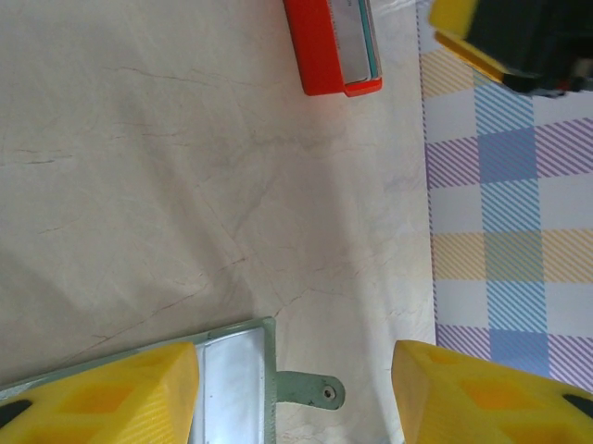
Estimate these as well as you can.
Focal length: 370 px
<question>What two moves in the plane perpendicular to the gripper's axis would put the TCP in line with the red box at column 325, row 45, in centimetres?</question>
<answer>2.7 cm right, then 7.3 cm up</answer>
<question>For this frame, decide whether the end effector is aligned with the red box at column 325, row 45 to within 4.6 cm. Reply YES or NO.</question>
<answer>NO</answer>
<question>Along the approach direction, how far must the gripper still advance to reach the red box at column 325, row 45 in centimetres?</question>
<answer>Roughly 24.8 cm</answer>
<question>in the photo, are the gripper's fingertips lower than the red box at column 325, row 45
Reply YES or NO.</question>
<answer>YES</answer>
